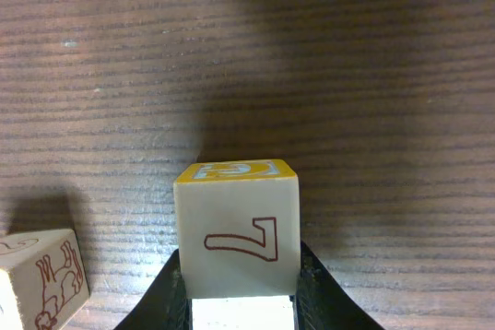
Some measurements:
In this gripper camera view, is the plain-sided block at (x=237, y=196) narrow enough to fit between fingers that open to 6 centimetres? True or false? True.
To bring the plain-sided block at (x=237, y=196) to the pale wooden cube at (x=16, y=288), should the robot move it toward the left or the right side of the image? left
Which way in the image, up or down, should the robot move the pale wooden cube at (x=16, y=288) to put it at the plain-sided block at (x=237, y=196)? up
